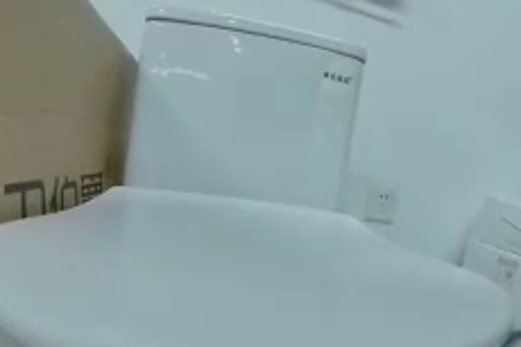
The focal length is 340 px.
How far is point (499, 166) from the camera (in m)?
0.935
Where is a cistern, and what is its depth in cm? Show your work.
Pixel: (250, 107)
Edges: (136, 95), (354, 122)
Span in the image = √((354 - 136)² + (122 - 95)²) = 220 px
Real span ≈ 33.8 cm
Distance = focal length · real span / span in the image = 340 · 33.8 / 220 = 52.2 cm
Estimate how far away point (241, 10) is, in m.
0.688
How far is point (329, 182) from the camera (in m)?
0.548
